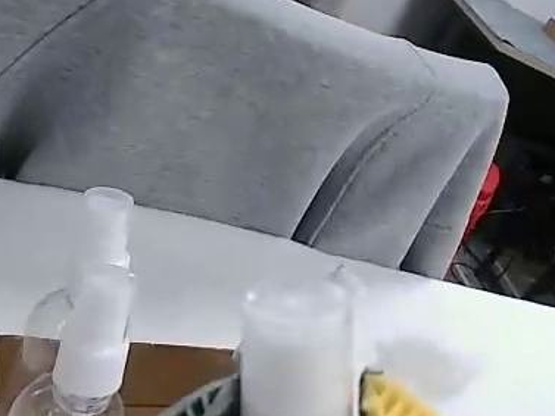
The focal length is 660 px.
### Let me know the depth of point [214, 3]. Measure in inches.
Approximately 15.6 in.

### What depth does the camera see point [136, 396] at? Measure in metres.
Approximately 0.342 m.

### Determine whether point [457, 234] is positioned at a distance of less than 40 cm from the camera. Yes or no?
No.

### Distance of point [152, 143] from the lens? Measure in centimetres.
Approximately 43.9 cm.

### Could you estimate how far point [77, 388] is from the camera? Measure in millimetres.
Approximately 218 mm.

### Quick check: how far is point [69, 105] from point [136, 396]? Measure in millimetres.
Approximately 184 mm.

